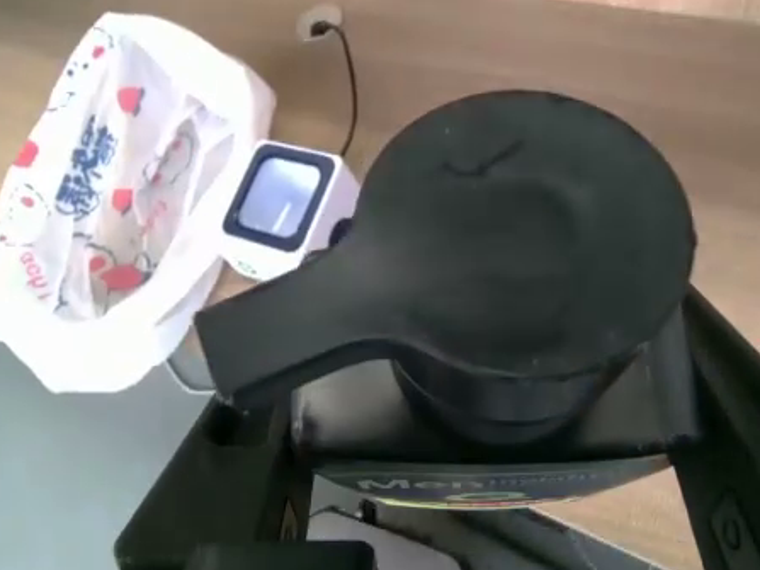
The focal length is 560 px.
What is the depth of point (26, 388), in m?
1.437
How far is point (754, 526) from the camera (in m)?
0.075
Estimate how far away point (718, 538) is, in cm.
8.5
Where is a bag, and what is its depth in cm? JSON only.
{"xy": [90, 278], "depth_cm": 55.6}
